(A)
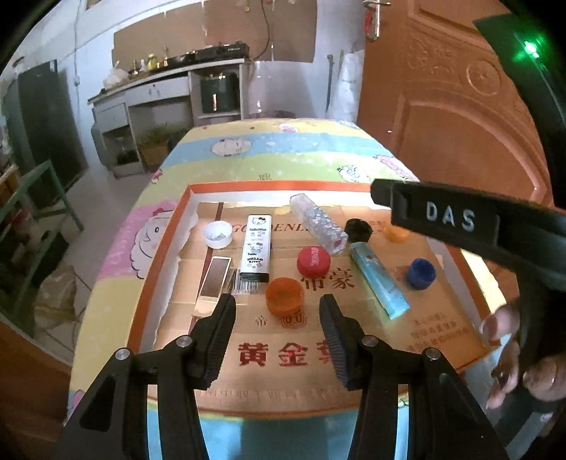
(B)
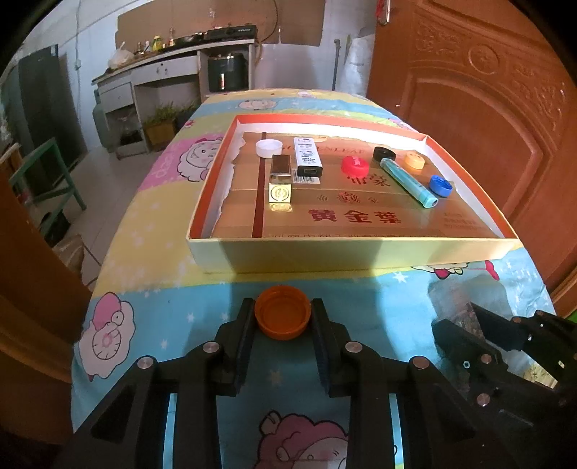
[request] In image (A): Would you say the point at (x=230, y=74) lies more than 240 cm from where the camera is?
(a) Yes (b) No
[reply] (b)
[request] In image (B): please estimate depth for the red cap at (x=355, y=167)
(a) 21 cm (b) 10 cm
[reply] (a)
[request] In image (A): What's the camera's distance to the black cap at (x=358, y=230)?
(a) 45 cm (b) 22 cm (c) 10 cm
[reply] (b)
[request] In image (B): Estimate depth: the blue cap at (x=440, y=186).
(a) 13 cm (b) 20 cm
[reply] (b)
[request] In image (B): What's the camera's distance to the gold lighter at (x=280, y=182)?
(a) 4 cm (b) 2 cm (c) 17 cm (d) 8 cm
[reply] (c)
